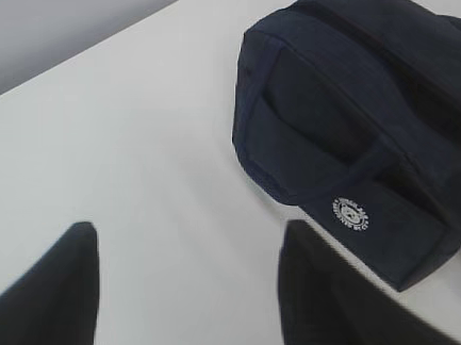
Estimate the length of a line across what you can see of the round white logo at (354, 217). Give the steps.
Real span: about 3.3 cm
Edge pixels: (335, 201), (366, 227)
Span in the image = sqrt((366 - 335)^2 + (227 - 201)^2) = 40 px
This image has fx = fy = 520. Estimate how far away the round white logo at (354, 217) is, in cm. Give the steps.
Distance from the camera = focal length * real span / span in the image = 520 * 3.3 / 40 = 42.9 cm
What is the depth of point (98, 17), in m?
0.70
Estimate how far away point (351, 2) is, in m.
0.42
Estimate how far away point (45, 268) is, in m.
0.10
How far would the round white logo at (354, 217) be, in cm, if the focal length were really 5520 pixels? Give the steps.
Distance from the camera = focal length * real span / span in the image = 5520 * 3.3 / 40 = 455.4 cm
